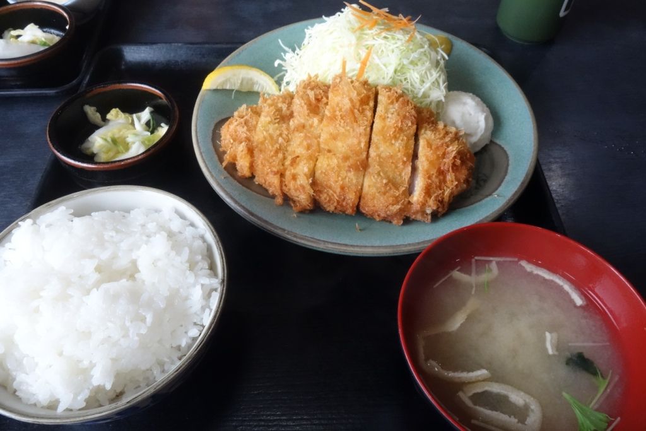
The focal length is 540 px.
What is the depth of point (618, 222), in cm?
39.2
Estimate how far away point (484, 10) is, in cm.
57.9
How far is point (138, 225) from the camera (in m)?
0.334
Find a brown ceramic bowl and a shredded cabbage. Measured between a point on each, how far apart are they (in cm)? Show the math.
Brown ceramic bowl: pixel (81, 129), depth ~ 42.3 cm
Shredded cabbage: pixel (381, 62), depth ~ 41.9 cm
Offset across the image ~ 23.8 cm
Depth offset = 42.3 - 41.9 = 0.4 cm
Distance = sqrt(offset across the image**2 + depth offset**2) = sqrt(23.8**2 + 0.4**2) = 23.8 cm
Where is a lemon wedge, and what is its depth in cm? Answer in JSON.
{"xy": [240, 80], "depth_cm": 43.7}
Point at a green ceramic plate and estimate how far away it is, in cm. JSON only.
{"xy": [359, 229], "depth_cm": 36.8}
